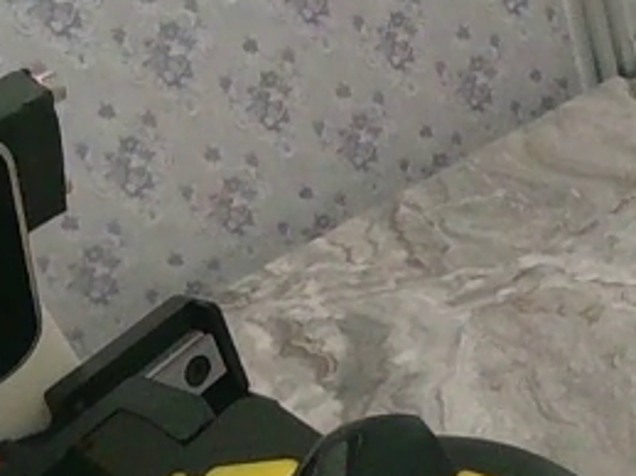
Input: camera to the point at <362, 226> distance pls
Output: 28 inches.
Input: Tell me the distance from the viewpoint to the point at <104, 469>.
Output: 6 inches.
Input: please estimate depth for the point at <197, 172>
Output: 29 inches.
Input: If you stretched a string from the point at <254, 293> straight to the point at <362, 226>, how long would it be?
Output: 4 inches.
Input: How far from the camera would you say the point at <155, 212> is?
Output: 29 inches.
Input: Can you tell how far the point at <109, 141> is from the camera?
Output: 27 inches.
